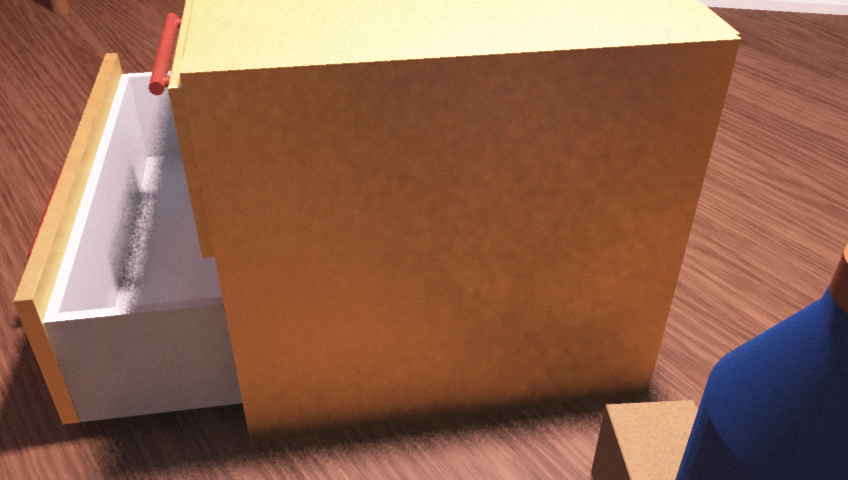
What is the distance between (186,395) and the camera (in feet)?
1.923

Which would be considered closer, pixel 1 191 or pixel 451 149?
pixel 451 149

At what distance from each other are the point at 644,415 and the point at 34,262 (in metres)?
0.424

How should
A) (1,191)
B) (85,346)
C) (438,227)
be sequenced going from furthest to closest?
1. (1,191)
2. (85,346)
3. (438,227)

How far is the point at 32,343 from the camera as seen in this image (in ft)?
1.742

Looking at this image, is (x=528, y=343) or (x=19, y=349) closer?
(x=528, y=343)

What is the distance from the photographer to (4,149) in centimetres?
92.7

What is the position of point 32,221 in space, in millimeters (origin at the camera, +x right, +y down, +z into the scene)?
(-403, -19, 813)

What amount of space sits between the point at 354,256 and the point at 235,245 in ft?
0.242

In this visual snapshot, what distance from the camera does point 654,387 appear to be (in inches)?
25.12

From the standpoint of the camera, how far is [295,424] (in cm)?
58.7

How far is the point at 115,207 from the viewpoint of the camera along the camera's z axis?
714 mm

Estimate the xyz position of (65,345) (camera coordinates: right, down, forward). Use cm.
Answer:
(-24.5, 7.2, 53.9)

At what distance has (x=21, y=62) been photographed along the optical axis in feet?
3.669

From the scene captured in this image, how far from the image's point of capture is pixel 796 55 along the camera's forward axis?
1.160 m

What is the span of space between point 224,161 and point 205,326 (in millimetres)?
152

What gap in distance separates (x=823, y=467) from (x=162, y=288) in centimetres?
56.4

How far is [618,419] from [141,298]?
41.7 centimetres

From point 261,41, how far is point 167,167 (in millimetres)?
459

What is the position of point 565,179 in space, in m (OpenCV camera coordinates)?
(0.088, -0.038, 0.493)

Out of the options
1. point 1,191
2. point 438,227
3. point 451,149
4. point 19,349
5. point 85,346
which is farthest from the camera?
point 1,191

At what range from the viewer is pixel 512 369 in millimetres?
590
